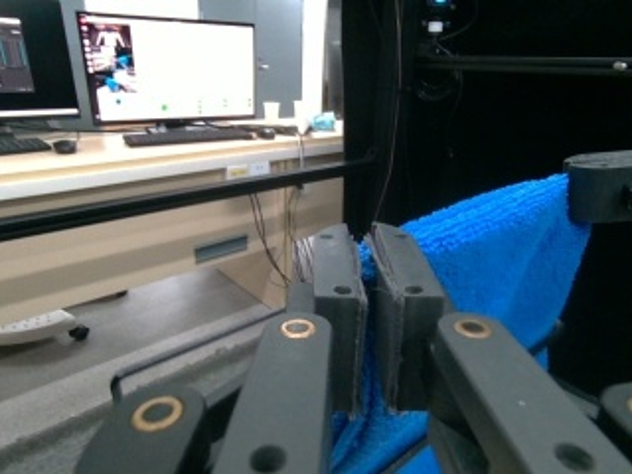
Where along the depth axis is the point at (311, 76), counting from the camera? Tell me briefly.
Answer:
The point at (311, 76) lies at roughly 515.0 cm from the camera.
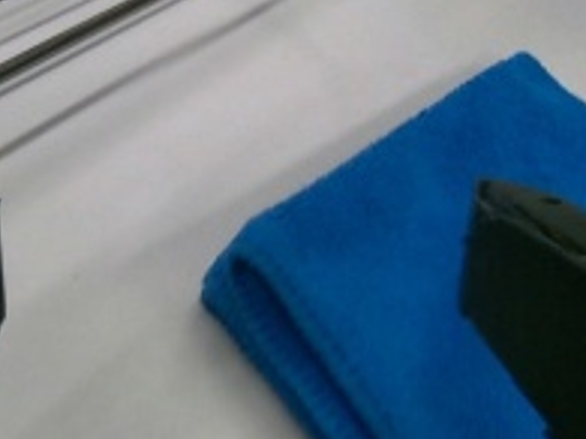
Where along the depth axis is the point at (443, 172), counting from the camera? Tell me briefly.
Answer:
The point at (443, 172) lies at roughly 19.8 cm from the camera.
